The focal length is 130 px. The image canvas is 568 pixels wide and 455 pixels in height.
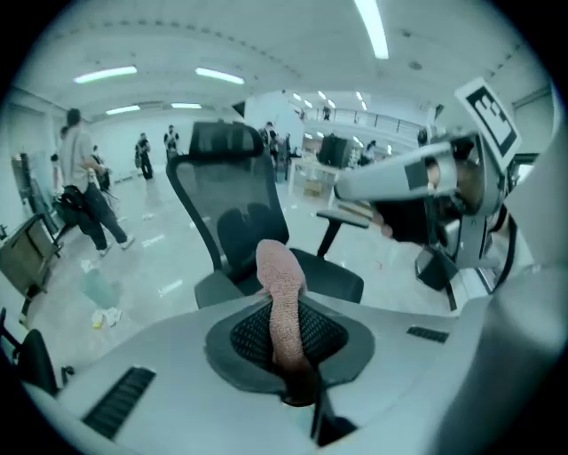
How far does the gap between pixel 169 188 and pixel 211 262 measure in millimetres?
2075

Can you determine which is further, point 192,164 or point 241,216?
point 241,216

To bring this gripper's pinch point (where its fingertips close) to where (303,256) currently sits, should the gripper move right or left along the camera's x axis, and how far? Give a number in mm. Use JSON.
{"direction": "right", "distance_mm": 98}

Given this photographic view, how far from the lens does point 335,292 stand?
1.752ft

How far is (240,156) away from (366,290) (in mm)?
1509

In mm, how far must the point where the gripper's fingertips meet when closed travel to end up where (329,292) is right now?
520

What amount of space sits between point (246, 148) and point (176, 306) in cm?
122.9

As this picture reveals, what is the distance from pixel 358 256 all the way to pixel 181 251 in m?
2.080

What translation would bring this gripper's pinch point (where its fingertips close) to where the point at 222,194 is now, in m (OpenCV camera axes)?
(-0.284, -0.200, 0.449)

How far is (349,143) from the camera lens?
1.926 metres

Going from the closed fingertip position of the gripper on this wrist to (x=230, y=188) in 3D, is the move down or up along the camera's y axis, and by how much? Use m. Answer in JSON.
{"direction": "up", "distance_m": 0.230}

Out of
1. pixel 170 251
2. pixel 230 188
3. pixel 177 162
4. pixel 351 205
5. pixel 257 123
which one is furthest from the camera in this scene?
pixel 257 123

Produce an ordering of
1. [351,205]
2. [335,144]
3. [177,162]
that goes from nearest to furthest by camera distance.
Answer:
[177,162]
[335,144]
[351,205]

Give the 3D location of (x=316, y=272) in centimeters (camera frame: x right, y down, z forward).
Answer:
(15.9, 22.6, 63.7)

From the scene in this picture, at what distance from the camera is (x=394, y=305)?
3.196 feet

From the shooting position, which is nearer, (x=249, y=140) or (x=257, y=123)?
(x=249, y=140)

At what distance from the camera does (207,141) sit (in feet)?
1.517

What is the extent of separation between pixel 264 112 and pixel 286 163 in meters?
2.115

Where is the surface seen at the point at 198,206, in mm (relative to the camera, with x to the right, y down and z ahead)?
(-350, -83, 490)

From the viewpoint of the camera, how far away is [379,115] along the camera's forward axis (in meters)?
4.207

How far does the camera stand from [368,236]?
6.263 ft

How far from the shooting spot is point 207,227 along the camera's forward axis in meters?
0.511

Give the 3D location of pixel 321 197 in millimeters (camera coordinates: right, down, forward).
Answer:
(902, -705, 3130)

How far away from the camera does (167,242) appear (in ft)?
4.373

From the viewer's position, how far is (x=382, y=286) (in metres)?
1.163

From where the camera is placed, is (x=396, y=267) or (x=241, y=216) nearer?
(x=241, y=216)

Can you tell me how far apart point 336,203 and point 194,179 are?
2.809 metres
